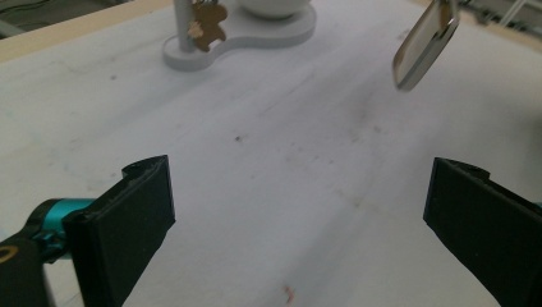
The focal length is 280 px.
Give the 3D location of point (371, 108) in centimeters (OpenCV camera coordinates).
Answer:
(11.6, -5.1, 31.6)

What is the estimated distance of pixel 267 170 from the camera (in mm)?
240

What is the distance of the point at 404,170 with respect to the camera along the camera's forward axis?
0.26 meters

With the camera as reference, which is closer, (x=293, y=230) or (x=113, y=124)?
(x=293, y=230)

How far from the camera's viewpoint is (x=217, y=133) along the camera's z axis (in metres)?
0.26

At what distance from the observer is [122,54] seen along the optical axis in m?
0.32

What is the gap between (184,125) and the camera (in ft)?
0.86

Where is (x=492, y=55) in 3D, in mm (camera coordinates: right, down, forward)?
(366, -159, 451)

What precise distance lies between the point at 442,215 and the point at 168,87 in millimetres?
275

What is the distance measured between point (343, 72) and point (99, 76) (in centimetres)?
28.4

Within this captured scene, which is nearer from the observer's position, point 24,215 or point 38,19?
point 24,215

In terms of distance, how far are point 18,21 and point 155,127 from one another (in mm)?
1738

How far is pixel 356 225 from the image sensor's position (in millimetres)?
217

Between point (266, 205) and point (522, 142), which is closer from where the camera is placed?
point (266, 205)

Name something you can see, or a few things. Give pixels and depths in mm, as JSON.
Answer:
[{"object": "brown figure-shaped charm", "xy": [207, 23], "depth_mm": 285}]

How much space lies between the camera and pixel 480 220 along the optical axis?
0.249 ft

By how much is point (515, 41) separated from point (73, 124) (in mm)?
702

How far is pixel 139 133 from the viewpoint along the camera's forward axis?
0.25 metres
